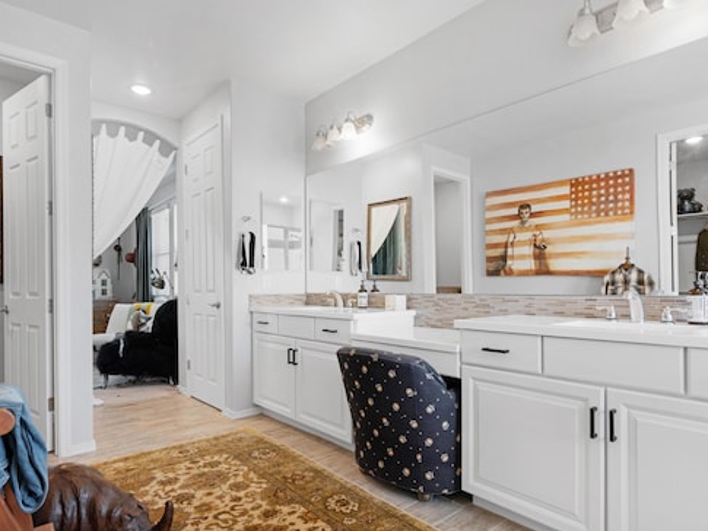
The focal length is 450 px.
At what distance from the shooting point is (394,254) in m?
3.24

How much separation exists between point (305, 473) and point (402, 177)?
1992 millimetres

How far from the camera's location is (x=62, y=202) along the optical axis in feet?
9.26

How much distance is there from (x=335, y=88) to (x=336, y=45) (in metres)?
0.62

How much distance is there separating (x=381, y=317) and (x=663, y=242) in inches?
60.1

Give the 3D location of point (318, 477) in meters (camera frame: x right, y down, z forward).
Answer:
(-0.18, 1.12, 2.35)

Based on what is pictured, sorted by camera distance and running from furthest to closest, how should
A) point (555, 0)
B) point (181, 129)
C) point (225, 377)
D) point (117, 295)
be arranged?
point (117, 295) → point (181, 129) → point (225, 377) → point (555, 0)

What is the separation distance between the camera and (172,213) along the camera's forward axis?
6.51 metres

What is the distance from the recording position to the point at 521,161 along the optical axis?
2514mm

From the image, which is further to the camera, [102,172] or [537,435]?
[102,172]

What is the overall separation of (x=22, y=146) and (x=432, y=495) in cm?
337

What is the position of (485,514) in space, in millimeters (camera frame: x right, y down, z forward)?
(586, 1113, 1999)

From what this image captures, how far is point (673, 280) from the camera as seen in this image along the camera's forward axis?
6.51 feet

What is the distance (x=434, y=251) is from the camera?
2941 mm

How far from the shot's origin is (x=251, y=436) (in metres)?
2.99

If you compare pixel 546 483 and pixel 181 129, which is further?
pixel 181 129

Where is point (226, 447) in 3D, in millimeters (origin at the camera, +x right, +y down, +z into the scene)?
(-799, 1143, 2803)

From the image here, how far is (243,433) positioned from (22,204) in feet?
7.09

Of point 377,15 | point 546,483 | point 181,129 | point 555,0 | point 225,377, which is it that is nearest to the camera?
point 546,483

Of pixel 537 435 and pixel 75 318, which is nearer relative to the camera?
pixel 537 435

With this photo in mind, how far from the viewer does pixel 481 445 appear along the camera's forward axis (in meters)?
1.99

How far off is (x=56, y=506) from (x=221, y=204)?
268cm

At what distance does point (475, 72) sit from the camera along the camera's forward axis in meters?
2.68
